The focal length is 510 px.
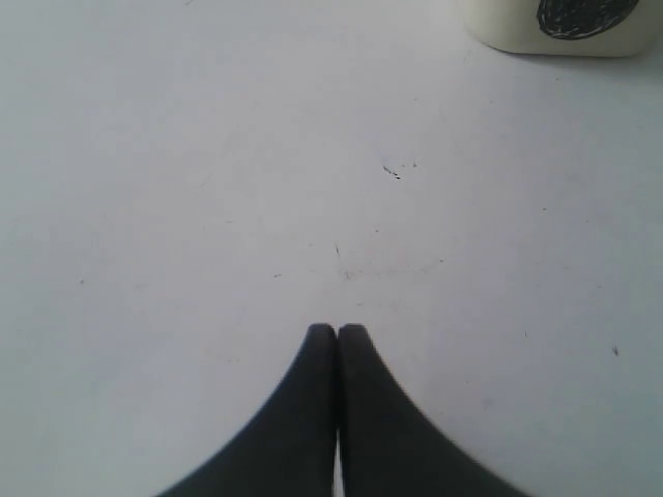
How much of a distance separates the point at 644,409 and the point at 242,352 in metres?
0.189

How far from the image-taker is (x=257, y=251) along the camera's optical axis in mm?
286

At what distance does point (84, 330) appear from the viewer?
9.67 inches

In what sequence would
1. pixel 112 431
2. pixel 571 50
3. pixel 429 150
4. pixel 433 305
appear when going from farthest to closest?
1. pixel 571 50
2. pixel 429 150
3. pixel 433 305
4. pixel 112 431

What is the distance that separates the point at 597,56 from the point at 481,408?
0.337 metres

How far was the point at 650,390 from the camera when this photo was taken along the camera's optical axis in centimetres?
24.4

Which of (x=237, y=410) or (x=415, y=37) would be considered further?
(x=415, y=37)

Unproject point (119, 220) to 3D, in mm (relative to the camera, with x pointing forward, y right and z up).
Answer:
(297, -121, 3)

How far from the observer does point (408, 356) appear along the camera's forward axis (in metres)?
0.244

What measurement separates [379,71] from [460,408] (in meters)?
0.274

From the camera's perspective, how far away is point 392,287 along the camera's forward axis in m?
0.273

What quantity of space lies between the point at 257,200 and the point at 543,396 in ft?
0.614

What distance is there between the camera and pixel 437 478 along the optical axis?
2.43 inches

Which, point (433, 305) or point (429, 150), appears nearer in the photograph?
point (433, 305)

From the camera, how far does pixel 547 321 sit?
26.4 centimetres

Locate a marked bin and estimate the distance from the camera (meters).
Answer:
(558, 26), 0.403 meters

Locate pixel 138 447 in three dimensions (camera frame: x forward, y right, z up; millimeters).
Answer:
(216, -80, -93)

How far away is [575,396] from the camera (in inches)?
9.40
